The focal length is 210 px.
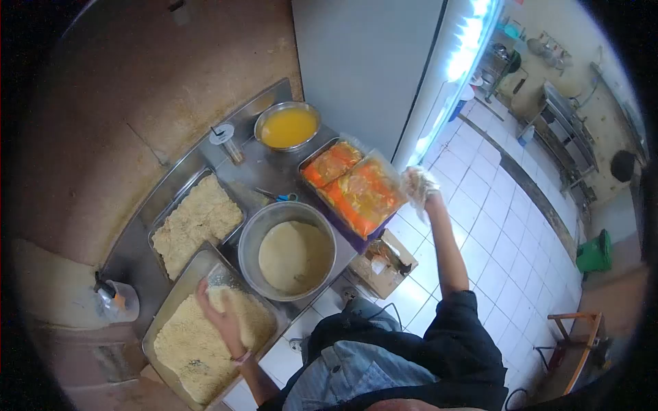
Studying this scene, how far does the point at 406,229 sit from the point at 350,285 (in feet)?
1.794

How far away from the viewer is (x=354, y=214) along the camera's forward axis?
55.7cm

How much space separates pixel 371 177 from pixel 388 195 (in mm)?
69

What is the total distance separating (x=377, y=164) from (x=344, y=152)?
11.9cm

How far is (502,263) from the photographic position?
52.10 inches

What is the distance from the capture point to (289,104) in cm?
65.1

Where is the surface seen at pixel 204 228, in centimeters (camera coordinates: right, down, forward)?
(-40.5, 4.9, 57.9)

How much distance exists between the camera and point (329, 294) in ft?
4.229

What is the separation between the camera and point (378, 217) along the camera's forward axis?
555 mm

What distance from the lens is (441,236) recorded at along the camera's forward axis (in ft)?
1.337

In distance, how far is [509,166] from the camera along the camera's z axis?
1681 millimetres

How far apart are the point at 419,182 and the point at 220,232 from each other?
550 millimetres

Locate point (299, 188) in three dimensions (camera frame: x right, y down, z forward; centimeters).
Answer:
(-10.8, -7.8, 67.1)

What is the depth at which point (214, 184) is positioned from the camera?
616mm

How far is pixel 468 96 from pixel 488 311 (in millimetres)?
1944

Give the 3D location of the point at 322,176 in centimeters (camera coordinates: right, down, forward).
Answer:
(-3.1, -10.9, 63.2)

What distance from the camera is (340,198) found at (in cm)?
56.6

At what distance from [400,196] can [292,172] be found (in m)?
0.393

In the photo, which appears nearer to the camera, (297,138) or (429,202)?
(429,202)
